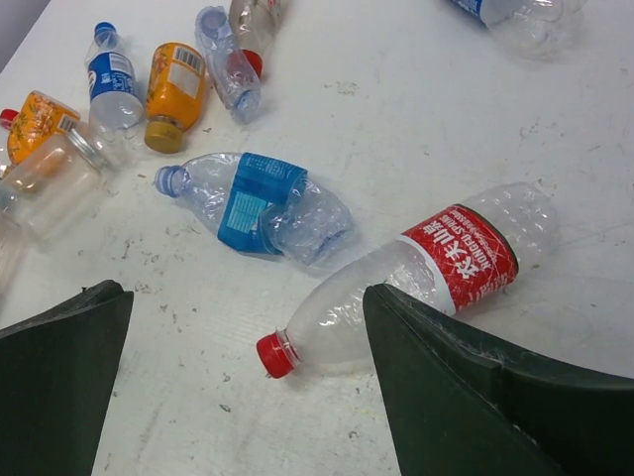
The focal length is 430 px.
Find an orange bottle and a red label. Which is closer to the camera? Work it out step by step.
Orange bottle: pixel (177, 71), depth ~ 47.0 cm
Red label: pixel (469, 250), depth ~ 28.6 cm
Depths: 28.6 < 47.0
Closer: red label
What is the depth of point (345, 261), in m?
0.37
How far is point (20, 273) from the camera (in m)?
0.49
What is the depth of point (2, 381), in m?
0.07
